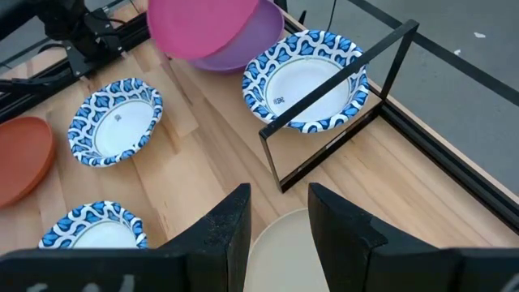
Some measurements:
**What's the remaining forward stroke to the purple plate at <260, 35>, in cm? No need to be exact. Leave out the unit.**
42

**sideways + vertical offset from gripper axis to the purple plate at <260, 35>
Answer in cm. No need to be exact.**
left: 1, up: 8

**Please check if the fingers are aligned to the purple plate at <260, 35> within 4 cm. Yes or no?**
No

